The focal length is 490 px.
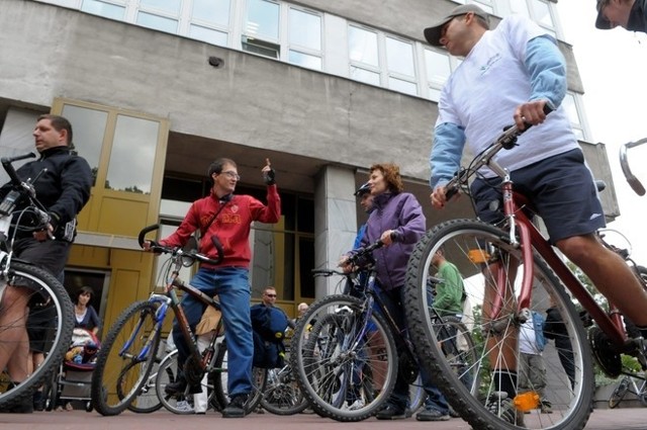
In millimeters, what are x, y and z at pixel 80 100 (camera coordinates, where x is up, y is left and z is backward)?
(2072, 4409, -8883)

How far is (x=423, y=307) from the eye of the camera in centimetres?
182

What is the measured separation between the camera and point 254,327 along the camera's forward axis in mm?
4574

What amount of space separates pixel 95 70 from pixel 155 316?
23.3 ft

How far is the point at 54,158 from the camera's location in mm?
3674

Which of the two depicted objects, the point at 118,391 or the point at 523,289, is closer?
the point at 523,289

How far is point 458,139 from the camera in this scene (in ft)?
9.70

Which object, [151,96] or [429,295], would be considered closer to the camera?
[429,295]

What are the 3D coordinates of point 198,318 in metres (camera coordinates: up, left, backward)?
(-0.88, 1.06, -4.16)

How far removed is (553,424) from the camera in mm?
1961

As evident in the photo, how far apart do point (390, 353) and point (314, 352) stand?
556mm

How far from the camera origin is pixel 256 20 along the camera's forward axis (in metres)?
11.5

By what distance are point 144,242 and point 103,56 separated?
22.3 feet

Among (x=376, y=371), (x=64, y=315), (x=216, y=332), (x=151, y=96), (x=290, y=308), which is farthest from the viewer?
(x=290, y=308)

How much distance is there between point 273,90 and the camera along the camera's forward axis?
406 inches

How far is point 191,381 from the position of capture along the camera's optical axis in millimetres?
4051

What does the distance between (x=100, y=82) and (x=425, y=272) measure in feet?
29.5

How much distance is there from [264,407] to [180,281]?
196cm

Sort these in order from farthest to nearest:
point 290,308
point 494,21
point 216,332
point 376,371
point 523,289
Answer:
point 494,21 > point 290,308 > point 216,332 > point 376,371 > point 523,289

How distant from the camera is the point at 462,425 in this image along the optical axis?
2879 millimetres

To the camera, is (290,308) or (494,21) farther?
(494,21)

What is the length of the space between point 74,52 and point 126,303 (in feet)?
15.6

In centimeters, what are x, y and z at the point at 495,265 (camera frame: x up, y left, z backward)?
(-23, -79, -224)
